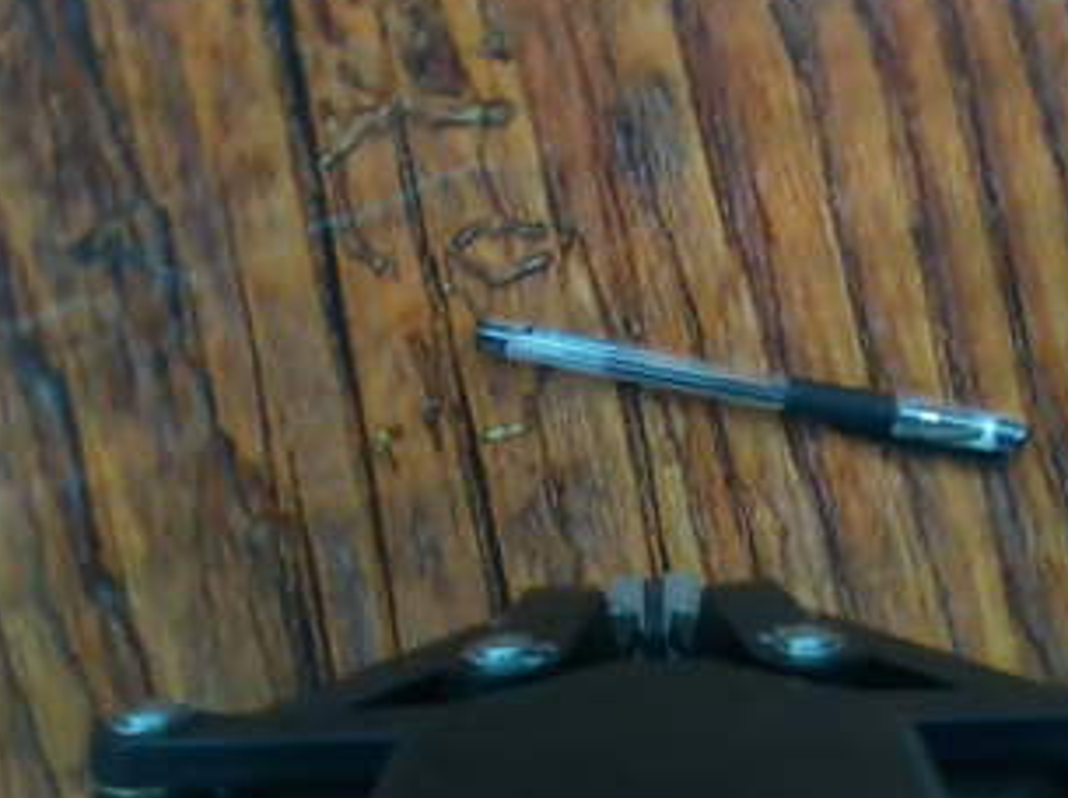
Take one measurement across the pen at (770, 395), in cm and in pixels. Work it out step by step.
Actual span ≈ 14.7 cm
Endpoints: (476, 341), (1024, 442)
Apparent span = √((1024 − 476)² + (442 − 341)²) = 557 px
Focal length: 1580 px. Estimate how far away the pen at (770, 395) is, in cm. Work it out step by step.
Depth = focal length × actual span / apparent span = 1580 × 14.7 / 557 = 41.7 cm
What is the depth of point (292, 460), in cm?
42.2
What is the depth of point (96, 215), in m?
0.418
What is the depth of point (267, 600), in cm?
42.3
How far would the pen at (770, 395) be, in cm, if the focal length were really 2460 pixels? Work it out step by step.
Depth = focal length × actual span / apparent span = 2460 × 14.7 / 557 = 64.9 cm
